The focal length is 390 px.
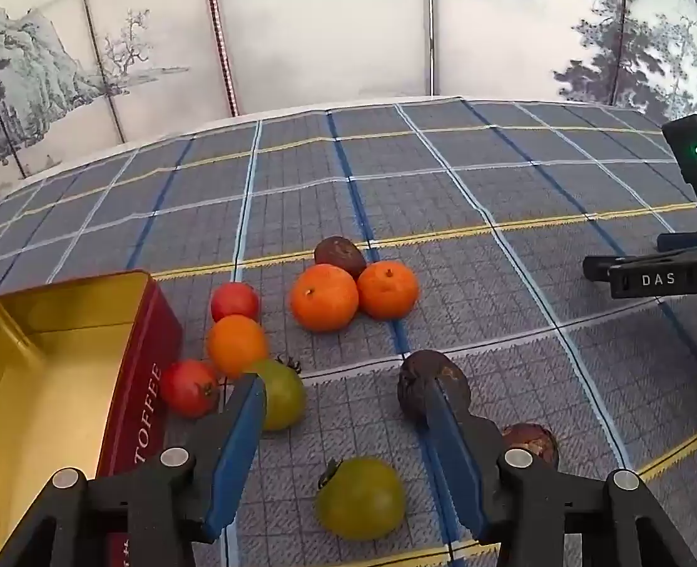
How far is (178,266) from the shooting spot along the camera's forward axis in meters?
0.296

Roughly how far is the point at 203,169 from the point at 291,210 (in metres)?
0.169

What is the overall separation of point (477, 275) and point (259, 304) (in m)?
0.154

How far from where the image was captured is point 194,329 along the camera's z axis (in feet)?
0.802

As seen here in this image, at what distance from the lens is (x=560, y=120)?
1.635 ft

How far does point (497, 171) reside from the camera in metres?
0.372

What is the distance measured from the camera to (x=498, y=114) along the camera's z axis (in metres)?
0.506

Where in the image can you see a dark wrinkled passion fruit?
(421, 381)

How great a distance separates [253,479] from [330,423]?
5.0 centimetres

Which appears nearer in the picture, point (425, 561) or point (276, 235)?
point (425, 561)

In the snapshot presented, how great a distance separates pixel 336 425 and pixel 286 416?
29mm

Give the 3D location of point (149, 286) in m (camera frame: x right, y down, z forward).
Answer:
(-0.119, 0.002, 0.208)

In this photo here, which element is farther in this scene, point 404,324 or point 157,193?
point 157,193

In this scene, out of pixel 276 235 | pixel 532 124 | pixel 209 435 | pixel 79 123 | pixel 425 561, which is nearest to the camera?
pixel 209 435

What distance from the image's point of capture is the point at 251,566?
0.137 m

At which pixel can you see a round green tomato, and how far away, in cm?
(360, 497), 13.3 cm

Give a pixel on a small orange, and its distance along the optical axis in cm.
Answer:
(238, 344), 19.9 cm

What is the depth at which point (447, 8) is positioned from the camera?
712mm

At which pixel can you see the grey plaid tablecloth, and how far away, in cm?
(499, 209), 32.2 cm

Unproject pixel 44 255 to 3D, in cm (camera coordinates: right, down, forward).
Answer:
(-34.5, -3.2, 33.6)

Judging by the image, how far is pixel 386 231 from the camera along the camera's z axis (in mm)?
307
